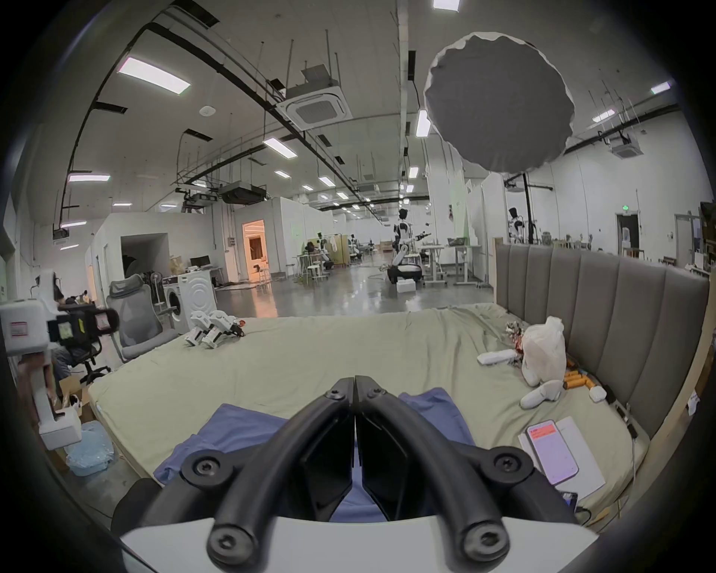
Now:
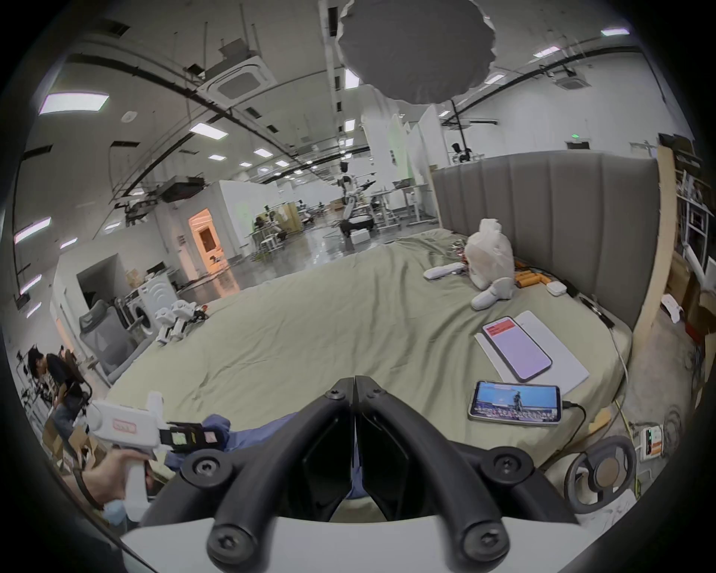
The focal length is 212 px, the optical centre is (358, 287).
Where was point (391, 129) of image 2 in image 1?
[454, 184]
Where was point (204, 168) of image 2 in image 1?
[268, 181]
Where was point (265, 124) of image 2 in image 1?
[333, 153]
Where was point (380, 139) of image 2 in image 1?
[441, 192]
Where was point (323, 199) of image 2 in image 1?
[374, 237]
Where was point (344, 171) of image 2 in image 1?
[401, 218]
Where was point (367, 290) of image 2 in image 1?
[418, 361]
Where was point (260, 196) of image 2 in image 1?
[315, 221]
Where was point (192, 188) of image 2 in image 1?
[253, 197]
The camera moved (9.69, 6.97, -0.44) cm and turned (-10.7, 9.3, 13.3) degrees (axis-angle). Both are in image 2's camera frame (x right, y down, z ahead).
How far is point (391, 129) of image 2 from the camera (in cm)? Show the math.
Match in image 1: (454, 184)
Lens distortion: too large to triangulate
Depth ≈ 355.5 cm
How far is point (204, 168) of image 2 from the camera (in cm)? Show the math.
Match in image 1: (268, 181)
Lens distortion: too large to triangulate
Depth ≈ 539.2 cm
